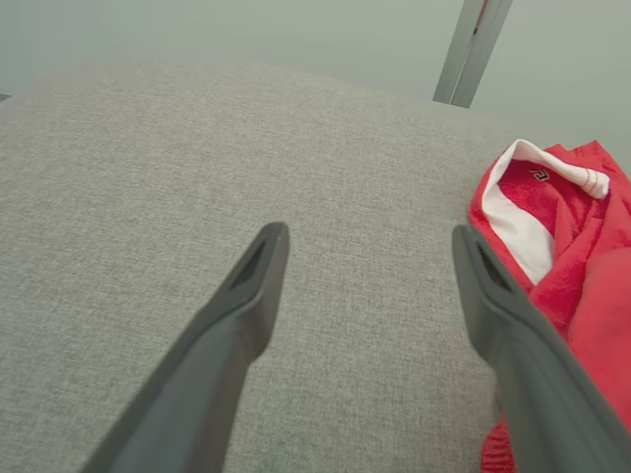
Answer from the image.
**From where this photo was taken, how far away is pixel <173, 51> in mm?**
It's roughly 771 mm from the lens.

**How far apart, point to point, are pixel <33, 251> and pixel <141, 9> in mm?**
My estimate is 691 mm.

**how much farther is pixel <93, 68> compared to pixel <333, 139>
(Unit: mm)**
Just about 71 mm.

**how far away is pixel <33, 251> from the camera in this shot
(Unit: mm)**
Somewhere near 214 mm.

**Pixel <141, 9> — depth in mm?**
I'd say 735 mm.

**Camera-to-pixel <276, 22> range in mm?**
Approximately 704 mm.

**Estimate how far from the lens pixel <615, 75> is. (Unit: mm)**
Approximately 643 mm.

